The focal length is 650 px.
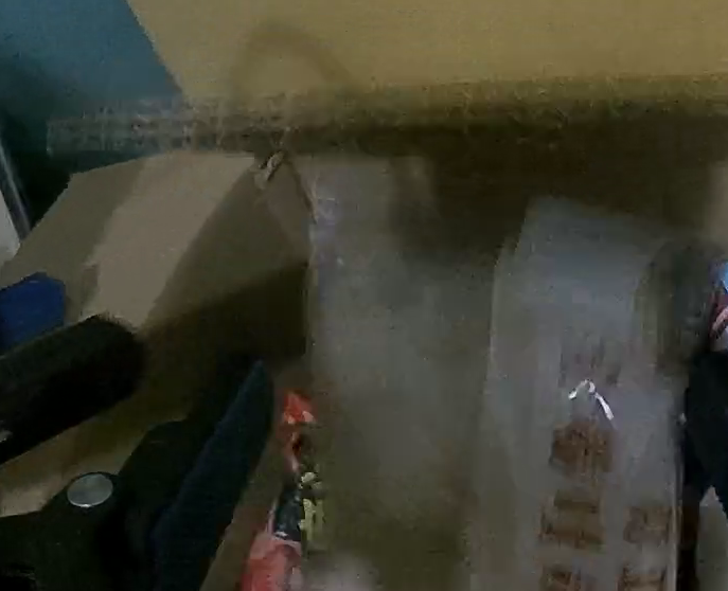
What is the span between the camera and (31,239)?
272mm

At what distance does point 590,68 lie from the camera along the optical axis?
0.160 m

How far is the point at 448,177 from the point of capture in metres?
0.213

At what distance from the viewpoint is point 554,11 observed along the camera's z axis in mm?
149

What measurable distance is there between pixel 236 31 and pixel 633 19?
0.128 meters

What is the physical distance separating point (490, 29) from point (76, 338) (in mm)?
129

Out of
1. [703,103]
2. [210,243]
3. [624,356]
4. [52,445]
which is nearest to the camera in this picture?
[624,356]

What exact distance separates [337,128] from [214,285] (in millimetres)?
69

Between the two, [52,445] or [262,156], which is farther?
[262,156]

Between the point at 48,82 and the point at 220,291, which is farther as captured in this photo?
the point at 48,82

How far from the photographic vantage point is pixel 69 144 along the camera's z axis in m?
0.343

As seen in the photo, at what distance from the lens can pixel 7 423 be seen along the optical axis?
0.375 feet

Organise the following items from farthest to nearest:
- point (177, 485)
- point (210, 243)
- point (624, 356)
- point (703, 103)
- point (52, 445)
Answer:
point (210, 243), point (52, 445), point (703, 103), point (624, 356), point (177, 485)

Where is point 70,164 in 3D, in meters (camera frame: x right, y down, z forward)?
(-0.175, -0.069, 0.351)

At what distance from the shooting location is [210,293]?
8.62 inches

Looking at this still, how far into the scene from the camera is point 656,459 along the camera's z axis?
111mm

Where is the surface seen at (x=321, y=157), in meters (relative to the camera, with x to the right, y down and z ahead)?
(-0.016, -0.050, 0.234)

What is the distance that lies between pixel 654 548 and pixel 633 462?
1.7cm

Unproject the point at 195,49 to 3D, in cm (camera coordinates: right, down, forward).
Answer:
(-6.5, -8.8, 22.3)

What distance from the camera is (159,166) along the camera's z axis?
26.5cm

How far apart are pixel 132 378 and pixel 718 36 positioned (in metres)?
0.163

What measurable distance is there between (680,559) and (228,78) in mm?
216

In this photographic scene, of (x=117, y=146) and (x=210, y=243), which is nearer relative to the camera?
(x=210, y=243)
